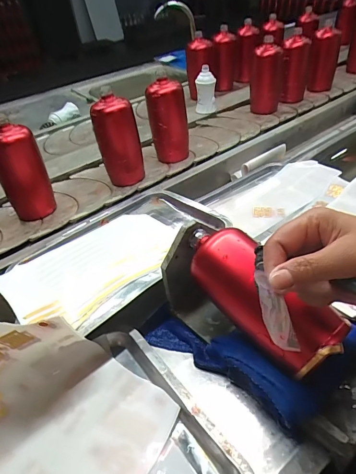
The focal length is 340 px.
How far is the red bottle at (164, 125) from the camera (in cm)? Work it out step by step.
Opposite edges: (161, 77), (174, 163)
True span ≈ 19.8 cm
Span in pixels = sqrt((174 - 161)^2 + (163 - 77)^2) = 87 px
Depth = focal length * true span / span in pixels = 340 * 19.8 / 87 = 77.4 cm
